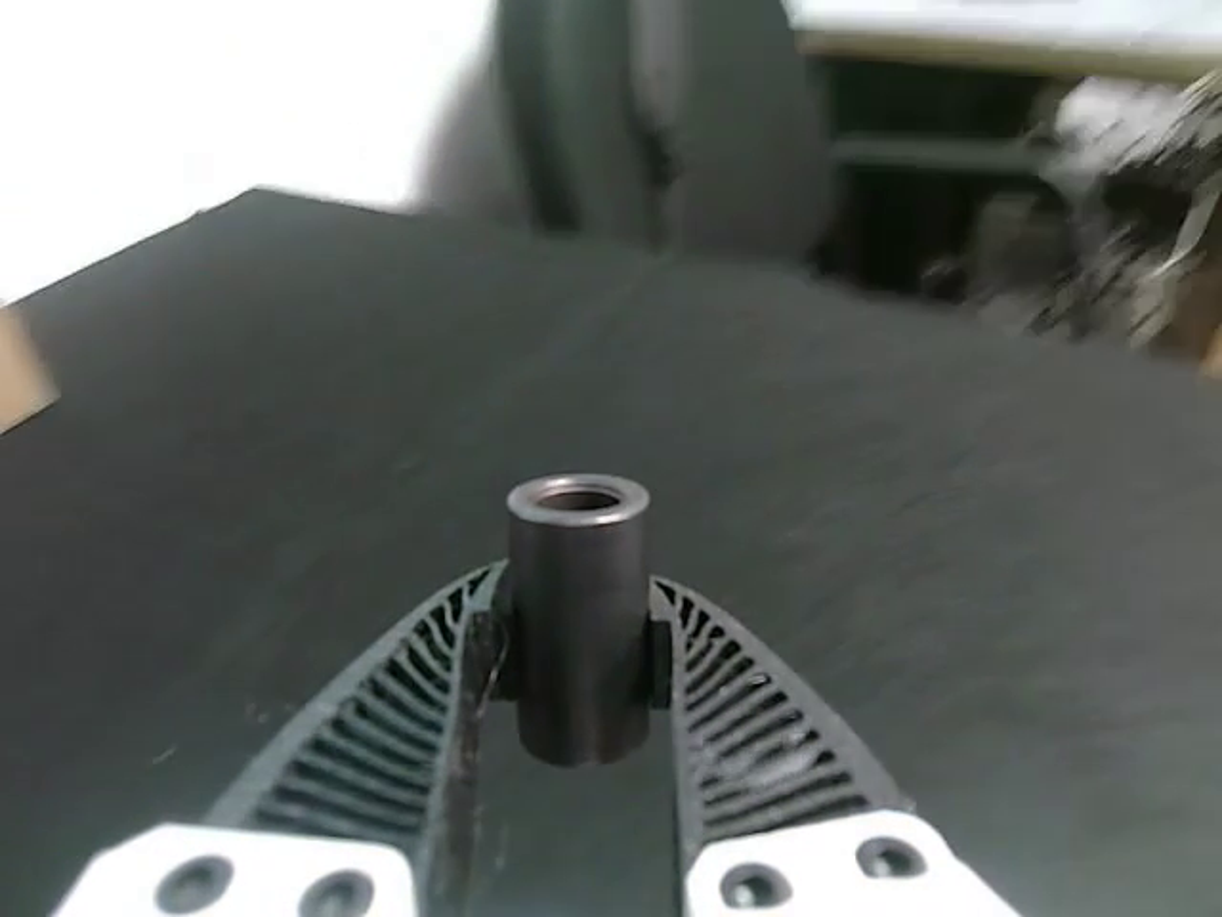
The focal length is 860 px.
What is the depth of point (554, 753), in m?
0.123
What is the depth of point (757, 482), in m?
0.328
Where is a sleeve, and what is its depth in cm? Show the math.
Position in the image: (575, 574)
Edges: (575, 474), (575, 765)
Size in the image = 765 - 474 = 291 px
True size: about 4.1 cm
Depth = focal length * true size / size in the image = 860 * 4.1 / 291 = 12.1 cm
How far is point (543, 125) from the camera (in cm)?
65.9
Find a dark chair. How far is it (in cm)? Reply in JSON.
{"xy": [650, 115], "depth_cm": 74.1}
